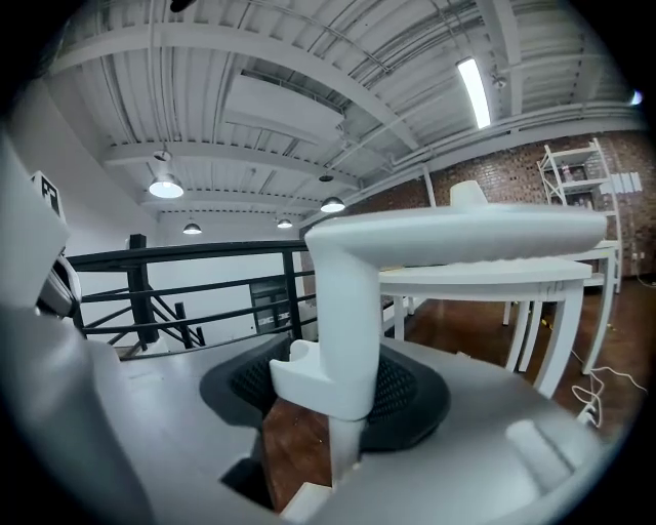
If I'm looking through this camera, how far away is point (202, 184)?
313 centimeters
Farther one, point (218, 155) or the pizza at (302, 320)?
can't see any pizza
From this vantage point, how far off is point (219, 149)?
205 centimeters
Please report the distance between the lens and the black railing at (195, 272).
446 centimeters
